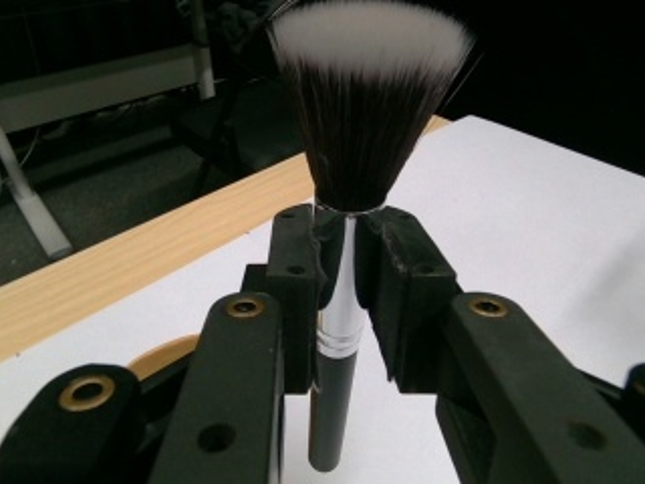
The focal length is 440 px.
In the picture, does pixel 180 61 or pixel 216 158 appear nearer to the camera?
pixel 216 158

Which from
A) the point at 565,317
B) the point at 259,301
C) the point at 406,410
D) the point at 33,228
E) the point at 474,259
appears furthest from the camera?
the point at 33,228

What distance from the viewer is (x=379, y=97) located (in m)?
0.075

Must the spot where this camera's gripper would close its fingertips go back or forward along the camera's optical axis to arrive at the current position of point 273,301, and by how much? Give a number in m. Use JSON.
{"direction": "back", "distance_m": 0.039}

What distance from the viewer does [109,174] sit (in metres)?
1.660

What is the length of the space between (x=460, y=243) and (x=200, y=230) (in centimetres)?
25.0

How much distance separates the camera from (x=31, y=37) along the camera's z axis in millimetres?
1442

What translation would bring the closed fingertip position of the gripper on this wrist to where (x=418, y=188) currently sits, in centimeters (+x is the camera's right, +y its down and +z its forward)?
(9.5, -6.5, 35.8)

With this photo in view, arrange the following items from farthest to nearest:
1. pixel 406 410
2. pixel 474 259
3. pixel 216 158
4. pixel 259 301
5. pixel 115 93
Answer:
pixel 115 93 → pixel 216 158 → pixel 474 259 → pixel 406 410 → pixel 259 301

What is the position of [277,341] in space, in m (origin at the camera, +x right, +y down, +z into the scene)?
(-0.007, 0.015, 0.065)

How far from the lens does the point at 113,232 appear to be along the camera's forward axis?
1404 mm

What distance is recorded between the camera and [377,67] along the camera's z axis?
0.073m

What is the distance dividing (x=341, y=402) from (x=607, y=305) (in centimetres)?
31.2

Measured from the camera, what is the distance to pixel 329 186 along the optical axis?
9.1cm

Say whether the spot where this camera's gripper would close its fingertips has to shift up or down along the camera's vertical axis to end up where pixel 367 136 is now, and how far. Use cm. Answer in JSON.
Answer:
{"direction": "up", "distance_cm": 2.7}

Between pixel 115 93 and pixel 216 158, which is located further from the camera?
pixel 115 93

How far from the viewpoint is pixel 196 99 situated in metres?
2.088

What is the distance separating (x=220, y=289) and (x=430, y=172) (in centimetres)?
27.8

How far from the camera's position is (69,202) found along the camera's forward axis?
1515 mm

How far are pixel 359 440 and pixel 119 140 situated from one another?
191.7cm

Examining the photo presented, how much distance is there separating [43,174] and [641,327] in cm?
187.3

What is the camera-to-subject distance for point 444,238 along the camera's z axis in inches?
16.07

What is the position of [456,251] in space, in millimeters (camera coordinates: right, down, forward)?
(120, 8, 396)

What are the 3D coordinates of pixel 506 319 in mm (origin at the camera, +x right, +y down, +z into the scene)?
(29, 12, 70)

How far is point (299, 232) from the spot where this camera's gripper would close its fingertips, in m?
0.023

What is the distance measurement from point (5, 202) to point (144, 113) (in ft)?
2.560

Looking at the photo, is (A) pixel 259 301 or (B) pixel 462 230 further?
(B) pixel 462 230
